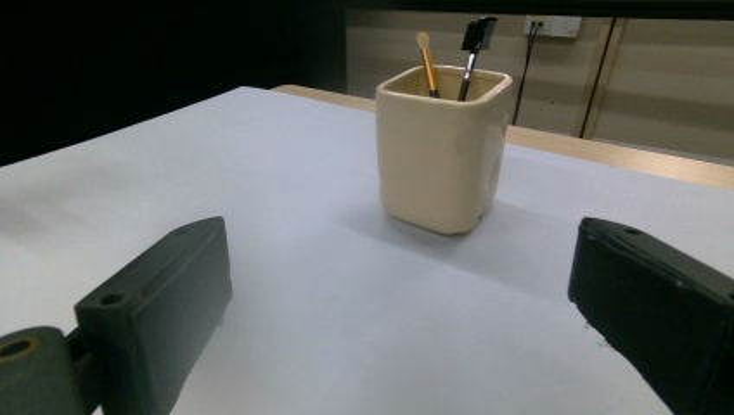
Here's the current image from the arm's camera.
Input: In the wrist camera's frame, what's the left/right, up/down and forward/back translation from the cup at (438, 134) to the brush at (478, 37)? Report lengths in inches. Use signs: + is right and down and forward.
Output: +1.5, -3.2, +1.4
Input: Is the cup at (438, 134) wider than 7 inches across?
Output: No.
